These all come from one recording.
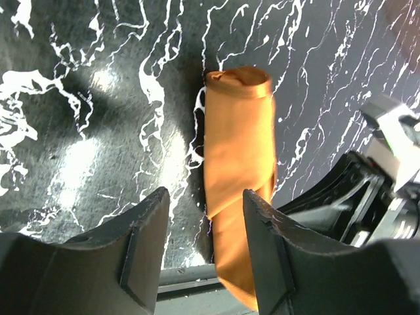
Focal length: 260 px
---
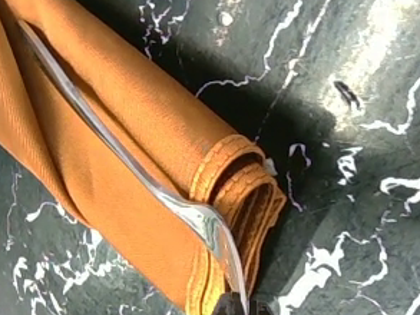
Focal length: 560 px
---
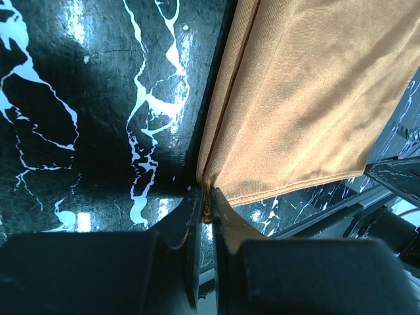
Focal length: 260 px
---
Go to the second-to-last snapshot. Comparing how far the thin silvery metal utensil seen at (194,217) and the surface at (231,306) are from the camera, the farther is the thin silvery metal utensil seen at (194,217).
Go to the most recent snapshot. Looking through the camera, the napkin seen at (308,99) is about 17.0 centimeters away.
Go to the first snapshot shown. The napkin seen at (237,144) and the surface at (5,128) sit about 16.2 centimeters from each other.
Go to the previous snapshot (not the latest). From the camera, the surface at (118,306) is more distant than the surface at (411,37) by 13.6 centimeters.
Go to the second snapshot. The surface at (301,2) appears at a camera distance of 16.3 centimeters.
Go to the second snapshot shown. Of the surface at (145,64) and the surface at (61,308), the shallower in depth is the surface at (145,64).
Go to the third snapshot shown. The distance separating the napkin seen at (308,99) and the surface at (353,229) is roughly 35.0 centimeters.
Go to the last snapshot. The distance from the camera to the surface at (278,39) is 12.1 centimeters.
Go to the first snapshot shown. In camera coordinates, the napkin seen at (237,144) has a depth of 22.0 centimeters.
